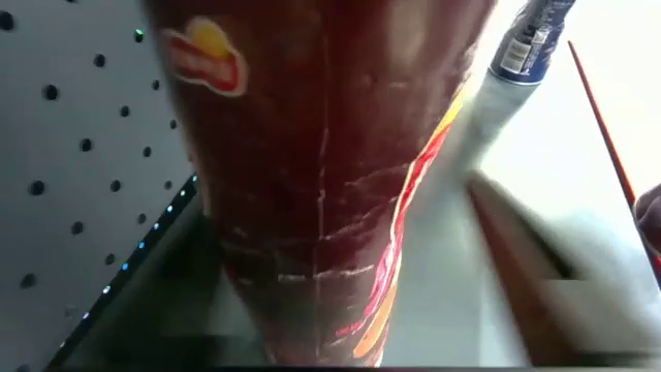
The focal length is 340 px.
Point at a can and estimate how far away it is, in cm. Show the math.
Position in the image: (522, 58)
Edges: (511, 26), (555, 48)
Size in pixels = sqrt((555 - 511)^2 + (48 - 26)^2) = 49 px
Real size ≈ 5.3 cm
Distance from the camera = focal length * real size / size in pixels = 340 * 5.3 / 49 = 36.8 cm
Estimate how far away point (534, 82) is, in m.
0.406
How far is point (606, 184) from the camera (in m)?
0.294
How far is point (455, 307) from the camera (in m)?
0.219
